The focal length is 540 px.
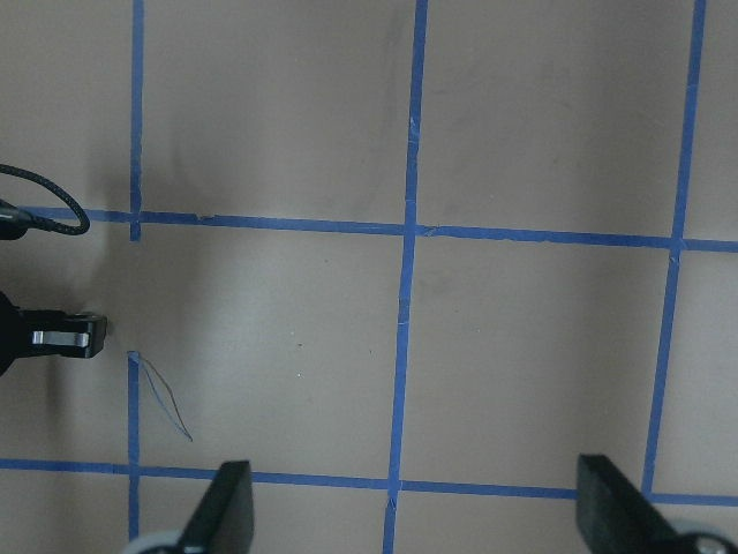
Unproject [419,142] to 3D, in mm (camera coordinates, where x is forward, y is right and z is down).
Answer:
(471, 42, -118)

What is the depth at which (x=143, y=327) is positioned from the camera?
0.493 m

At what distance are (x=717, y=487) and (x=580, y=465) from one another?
47.9 cm

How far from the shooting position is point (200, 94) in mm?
467

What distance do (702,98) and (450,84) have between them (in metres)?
0.220

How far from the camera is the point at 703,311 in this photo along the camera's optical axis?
19.16 inches

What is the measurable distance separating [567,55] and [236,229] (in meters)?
0.326

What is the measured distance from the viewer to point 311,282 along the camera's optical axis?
0.487 meters

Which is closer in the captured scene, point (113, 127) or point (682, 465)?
point (113, 127)

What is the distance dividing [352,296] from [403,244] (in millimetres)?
66

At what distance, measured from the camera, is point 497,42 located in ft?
1.509

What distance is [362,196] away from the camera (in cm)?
47.7

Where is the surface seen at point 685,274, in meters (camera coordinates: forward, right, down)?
(0.483, 0.283, -0.003)

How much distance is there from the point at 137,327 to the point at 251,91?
0.237 m

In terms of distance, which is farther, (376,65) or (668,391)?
(668,391)

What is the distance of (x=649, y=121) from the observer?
467 millimetres

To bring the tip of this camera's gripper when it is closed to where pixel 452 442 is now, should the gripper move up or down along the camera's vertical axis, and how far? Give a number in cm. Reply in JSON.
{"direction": "down", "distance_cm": 9.8}

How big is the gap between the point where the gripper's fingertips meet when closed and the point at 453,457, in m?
0.369

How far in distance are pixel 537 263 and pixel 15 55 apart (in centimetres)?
49.5

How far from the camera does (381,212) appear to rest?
0.478m

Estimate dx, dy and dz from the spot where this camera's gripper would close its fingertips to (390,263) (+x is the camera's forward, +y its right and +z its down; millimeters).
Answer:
(324, 5, -70)

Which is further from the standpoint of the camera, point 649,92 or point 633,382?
point 633,382

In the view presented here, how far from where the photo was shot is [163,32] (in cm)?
46.1

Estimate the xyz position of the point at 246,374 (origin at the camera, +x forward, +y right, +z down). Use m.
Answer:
(0.498, -0.116, 0.090)

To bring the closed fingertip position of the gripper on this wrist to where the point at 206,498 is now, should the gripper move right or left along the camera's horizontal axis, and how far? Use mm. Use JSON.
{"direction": "left", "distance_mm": 50}
